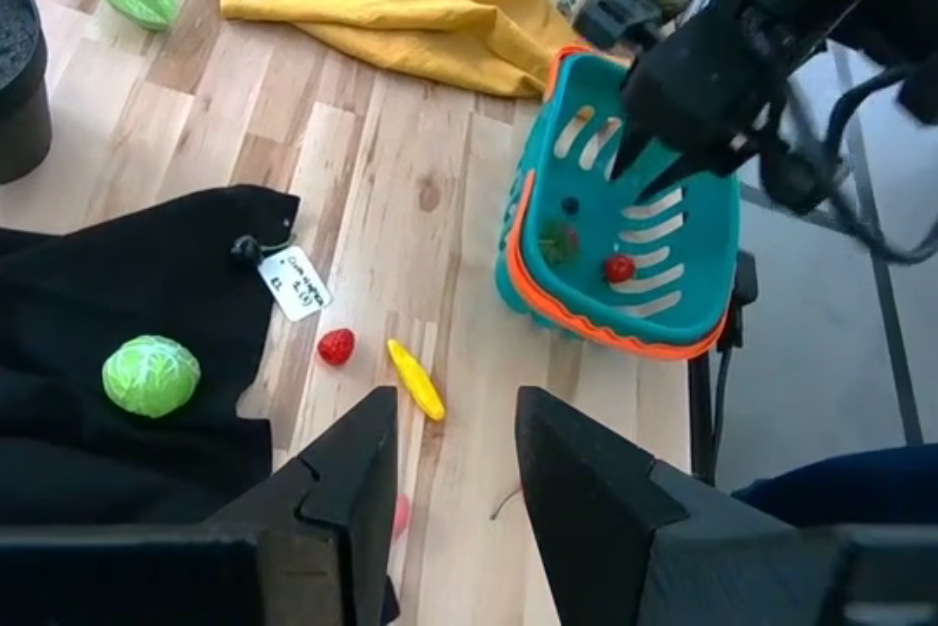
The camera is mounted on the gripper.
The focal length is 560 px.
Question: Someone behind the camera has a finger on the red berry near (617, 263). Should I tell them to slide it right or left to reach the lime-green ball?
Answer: left

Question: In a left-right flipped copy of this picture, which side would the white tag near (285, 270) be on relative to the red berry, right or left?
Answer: right

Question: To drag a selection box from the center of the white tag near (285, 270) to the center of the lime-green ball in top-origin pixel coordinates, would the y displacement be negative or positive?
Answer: positive

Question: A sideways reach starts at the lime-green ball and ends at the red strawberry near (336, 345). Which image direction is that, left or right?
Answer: right

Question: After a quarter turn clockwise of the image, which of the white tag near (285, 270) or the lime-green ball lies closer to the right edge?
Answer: the white tag

